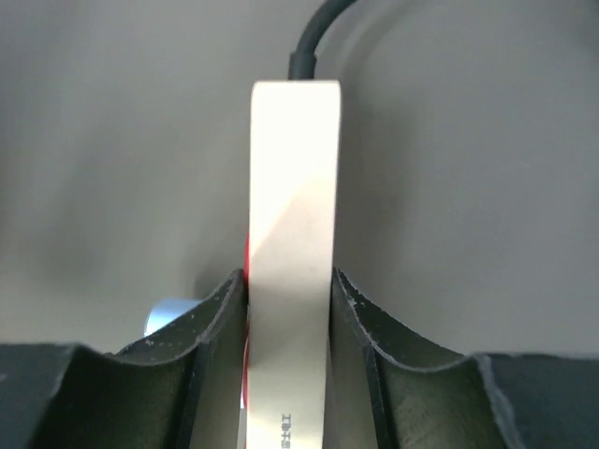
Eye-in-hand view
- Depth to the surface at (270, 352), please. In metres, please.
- 0.128 metres
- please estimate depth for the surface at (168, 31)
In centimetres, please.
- 17.2 centimetres
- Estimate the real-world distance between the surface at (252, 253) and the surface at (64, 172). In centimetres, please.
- 13.9 centimetres
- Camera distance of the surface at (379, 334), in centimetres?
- 8.4 centimetres
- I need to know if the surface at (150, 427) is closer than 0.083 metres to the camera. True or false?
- true
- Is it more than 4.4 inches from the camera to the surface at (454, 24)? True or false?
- true
